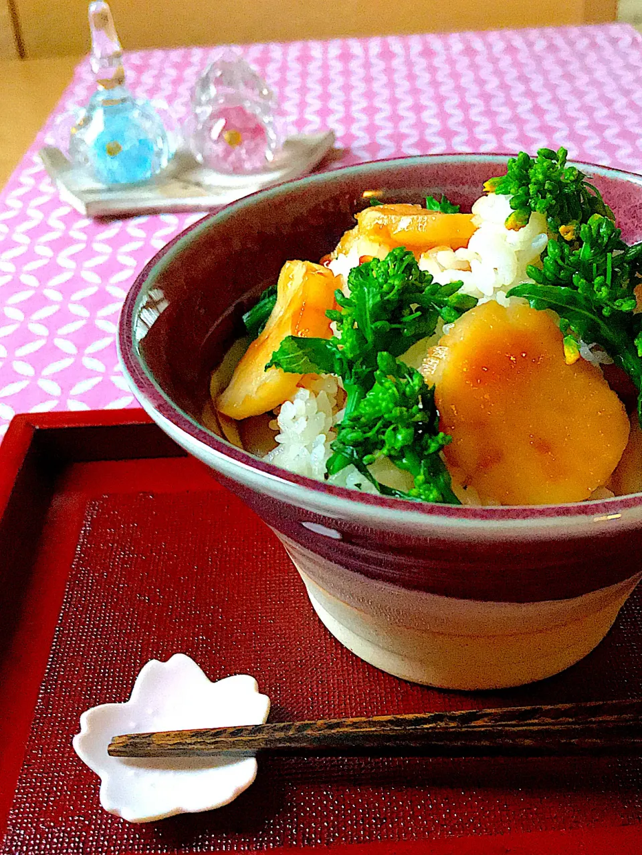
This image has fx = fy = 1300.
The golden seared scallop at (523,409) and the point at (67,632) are 14.3 centimeters apart.
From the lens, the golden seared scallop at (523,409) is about 28.8 centimeters away.
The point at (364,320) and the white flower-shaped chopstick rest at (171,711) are 11.1 centimeters apart.
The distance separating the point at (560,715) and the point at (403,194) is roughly 16.2 centimeters.
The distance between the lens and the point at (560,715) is 30.2 centimeters.
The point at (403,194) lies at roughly 38.4 centimeters from the camera.
